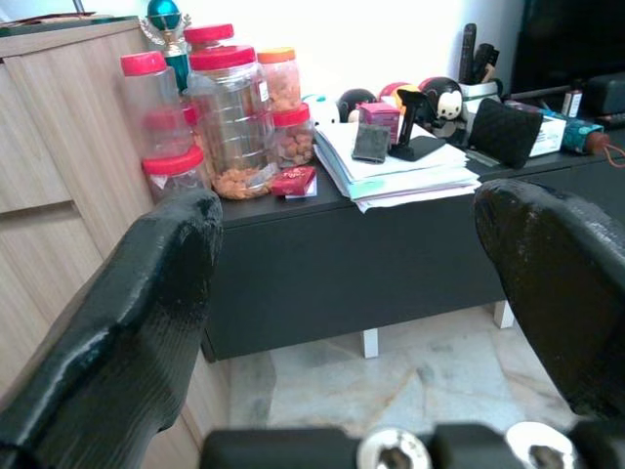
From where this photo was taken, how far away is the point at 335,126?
That's 86.9 centimetres.
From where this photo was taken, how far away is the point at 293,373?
That's 105.1 centimetres.
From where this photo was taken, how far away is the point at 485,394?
That's 94.8 centimetres.
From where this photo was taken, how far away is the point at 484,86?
That's 98.9 centimetres.
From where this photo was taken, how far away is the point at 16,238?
That's 46.5 centimetres.
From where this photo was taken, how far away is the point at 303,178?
That's 74.4 centimetres.
